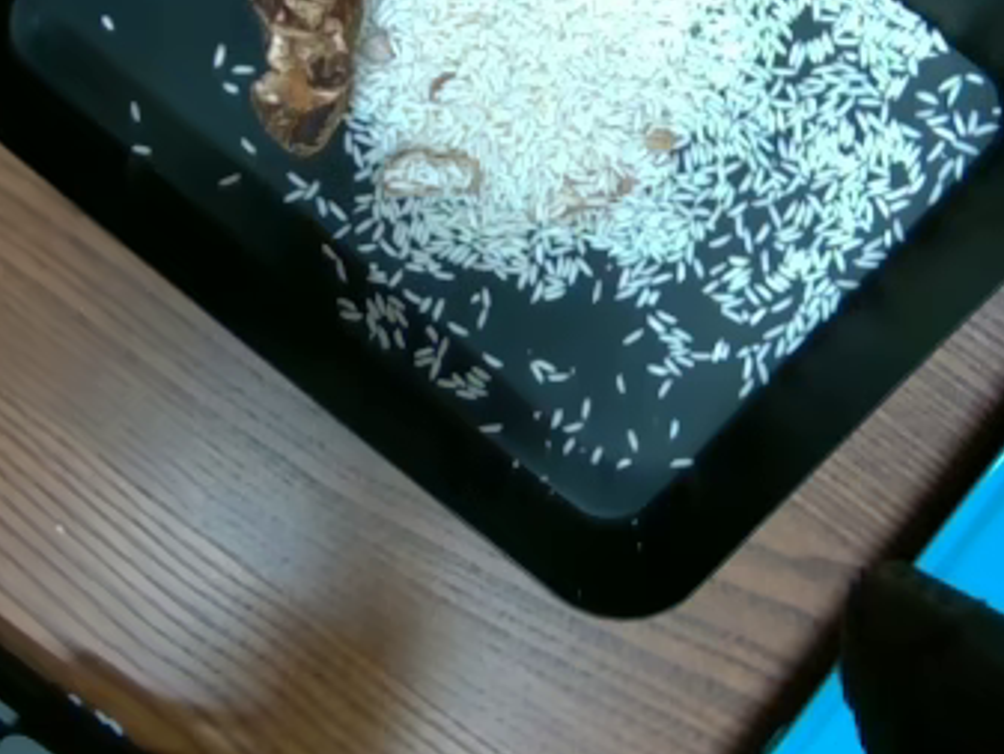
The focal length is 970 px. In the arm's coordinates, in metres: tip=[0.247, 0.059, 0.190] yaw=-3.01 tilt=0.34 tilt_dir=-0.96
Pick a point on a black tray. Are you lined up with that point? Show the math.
Black tray: at (612, 534)
Spot straight below the gripper: (492, 278)
Error right in the picture ≈ 0.038 m
Error up in the picture ≈ -0.077 m
Picture right, in the arm's axes = (cos(yaw), sin(yaw)) = (cos(-3.01), sin(-3.01)) = (-0.991, -0.131)
Picture up, in the arm's axes = (-sin(yaw), cos(yaw)) = (0.131, -0.991)
Move = error right · picture right + error up · picture up = 0.038 · (-0.991, -0.131) + (-0.077) · (0.131, -0.991) = (-0.048, 0.071) m
Target = tip + move = (0.247, 0.059) + (-0.048, 0.071) = (0.199, 0.130) m
Length of the move = √((-0.048)² + 0.071²) = 0.086 m
Lined up (within 0.02 m)? 0.086 ≥ 0.02, so no
